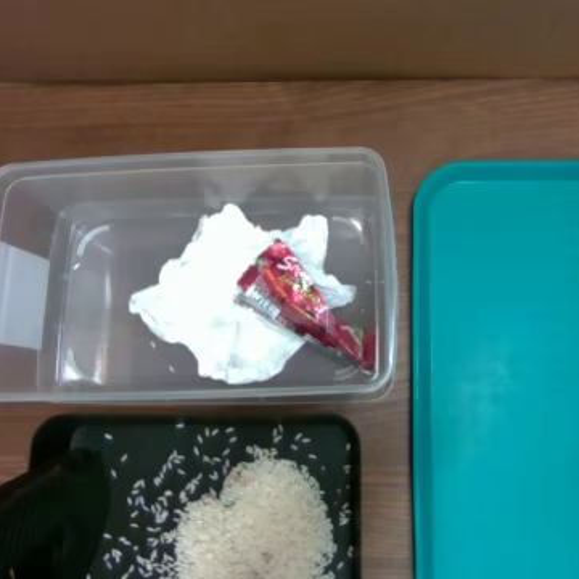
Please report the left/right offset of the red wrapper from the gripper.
Left: 0.064 meters.
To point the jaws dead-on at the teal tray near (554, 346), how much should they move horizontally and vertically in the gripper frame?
Right: 0.171 meters, then down: 0.176 meters.
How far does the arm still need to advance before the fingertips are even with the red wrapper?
0.311 meters.
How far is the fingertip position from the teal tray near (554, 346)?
0.405 meters.
